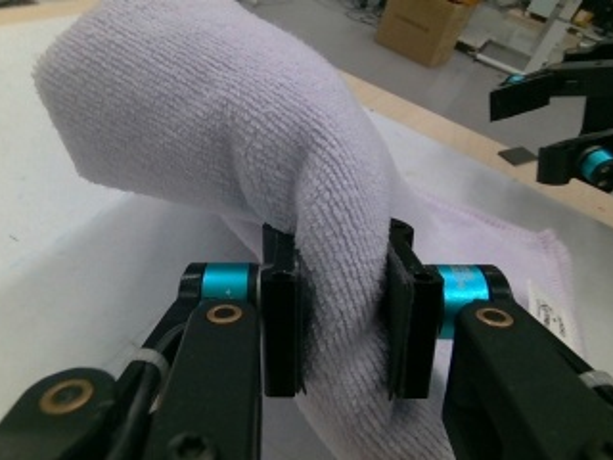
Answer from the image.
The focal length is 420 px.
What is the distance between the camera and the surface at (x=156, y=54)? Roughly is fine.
I'd estimate 4 in.
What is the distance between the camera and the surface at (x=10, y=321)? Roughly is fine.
I'd estimate 6 in.
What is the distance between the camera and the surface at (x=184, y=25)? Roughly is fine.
I'd estimate 4 in.
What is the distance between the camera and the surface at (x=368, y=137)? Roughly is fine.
I'd estimate 4 in.
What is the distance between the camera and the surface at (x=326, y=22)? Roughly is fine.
I'd estimate 106 in.
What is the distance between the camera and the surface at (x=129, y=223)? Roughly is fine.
I'd estimate 8 in.
